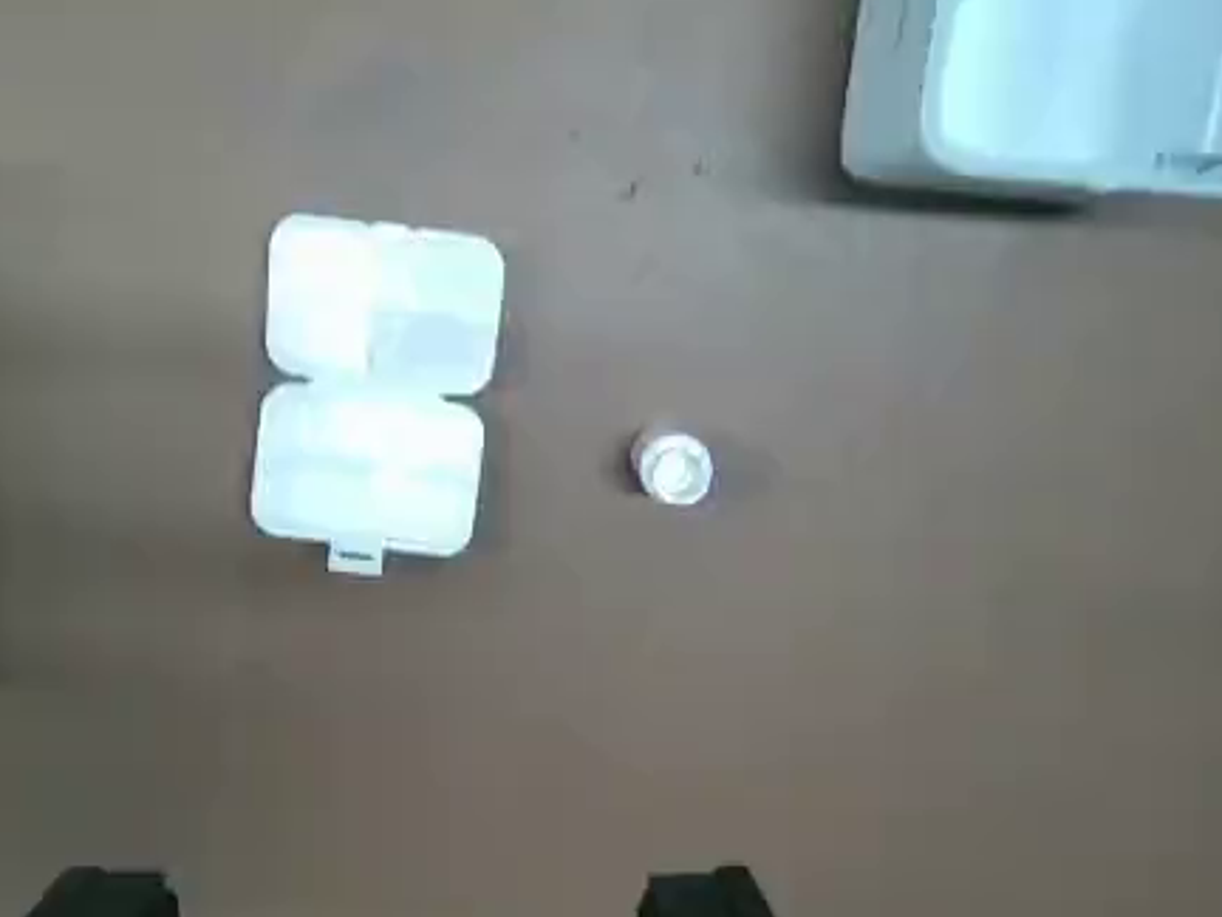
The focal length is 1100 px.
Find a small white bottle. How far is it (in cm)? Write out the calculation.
Location: (674, 468)
Opposite edges: (632, 468), (714, 468)
Size in pixels = 714 − 632 = 82 px
Physical size ≈ 3.8 cm
Depth = focal length × physical size ÷ size in pixels = 1100 × 3.8 ÷ 82 = 51.0 cm
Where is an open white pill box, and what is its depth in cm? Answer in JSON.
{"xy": [371, 389], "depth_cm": 53.1}
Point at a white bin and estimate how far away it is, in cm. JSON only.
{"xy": [1067, 26], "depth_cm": 49.7}
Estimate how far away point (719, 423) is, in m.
0.550
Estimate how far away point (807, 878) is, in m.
0.616
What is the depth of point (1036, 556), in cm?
56.6
